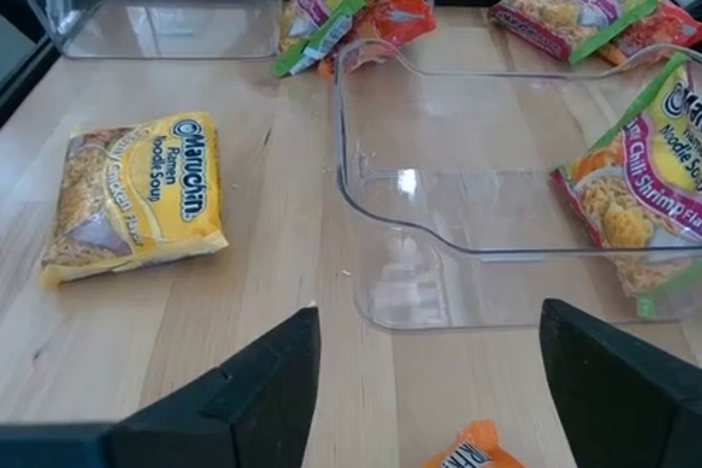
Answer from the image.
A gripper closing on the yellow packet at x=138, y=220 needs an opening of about 4.0 in.
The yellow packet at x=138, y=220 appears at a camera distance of 11.2 in.
